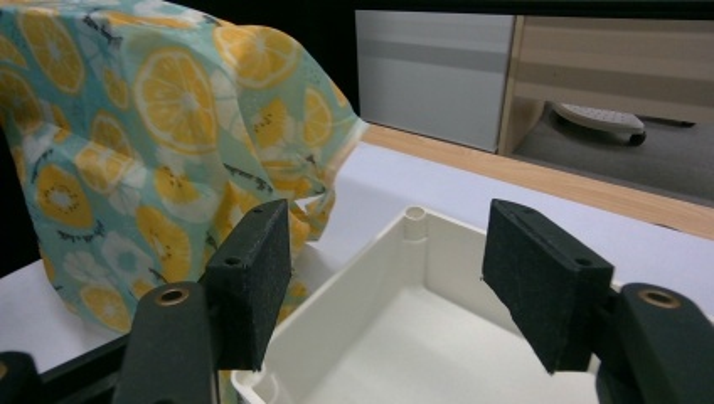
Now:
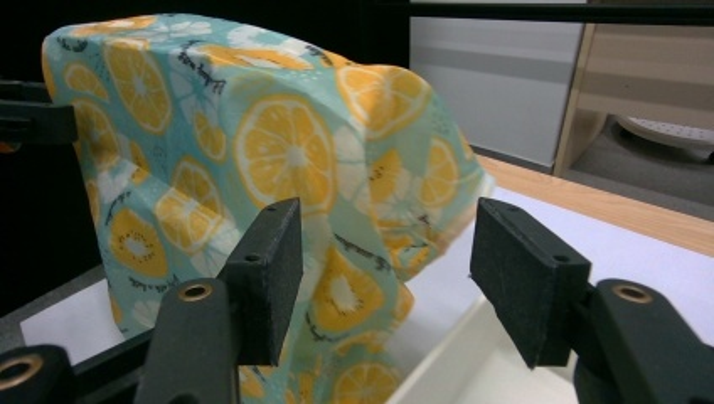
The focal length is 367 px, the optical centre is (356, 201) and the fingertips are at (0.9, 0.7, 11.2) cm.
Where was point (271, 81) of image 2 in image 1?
[159, 36]
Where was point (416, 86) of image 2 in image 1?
[288, 44]
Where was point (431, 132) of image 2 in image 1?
[305, 82]
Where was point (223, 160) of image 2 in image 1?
[128, 108]
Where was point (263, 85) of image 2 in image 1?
[153, 39]
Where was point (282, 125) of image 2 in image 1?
[173, 74]
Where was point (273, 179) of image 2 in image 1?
[170, 119]
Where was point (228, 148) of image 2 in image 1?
[130, 96]
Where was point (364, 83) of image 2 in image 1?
[237, 38]
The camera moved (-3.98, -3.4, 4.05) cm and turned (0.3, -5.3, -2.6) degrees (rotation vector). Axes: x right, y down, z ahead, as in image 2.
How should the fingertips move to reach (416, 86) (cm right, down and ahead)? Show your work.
In image 1: (288, 44)
Lens distortion: small
Without the rotation = (288, 44) rotated by (-0.3, 5.3, 2.6) degrees = (330, 46)
Disparity in x = 330 − 416 = -86 px
Pixels from centre = 330 − 356 = -26 px
Depth = (focal length × move right − pixels from centre × move ahead) / disparity = (367 × (-3.98) − (-26) × 4.05) / (-86) = (-1460.66 − (-105.3)) / (-86) = -1355.36 / (-86) = 15.8 cm
Right of the camera = (x − centre x) × depth / focal length = (416 − 356) × 15.8 / 367 = 2.6 cm
Down from the camera = (y − centre y) × depth / focal length = (86 − 201) × 15.8 / 367 = -5.0 cm
Offset = (right, down, depth) − fingertips = (2.6, -5.0, 15.8) − (0.9, 0.7, 11.2) = (1.7, -5.7, 4.6) cm
Would the fingertips close on that exact spot? no
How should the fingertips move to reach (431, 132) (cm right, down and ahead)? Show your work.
In image 1: (305, 82)
Lens distortion: small
Without the rotation = (305, 82) rotated by (-0.3, 5.3, 2.6) degrees = (345, 84)
Disparity in x = 345 − 431 = -86 px
Pixels from centre = 345 − 356 = -11 px
Depth = (focal length × move right − pixels from centre × move ahead) / disparity = (367 × (-3.98) − (-11) × 4.05) / (-86) = (-1460.66 − (-44.55)) / (-86) = -1416.11 / (-86) = 16.5 cm
Right of the camera = (x − centre x) × depth / focal length = (431 − 356) × 16.5 / 367 = 3.4 cm
Down from the camera = (y − centre y) × depth / focal length = (132 − 201) × 16.5 / 367 = -3.1 cm
Offset = (right, down, depth) − fingertips = (3.4, -3.1, 16.5) − (0.9, 0.7, 11.2) = (2.5, -3.8, 5.3) cm
Would the fingertips close on that exact spot? no
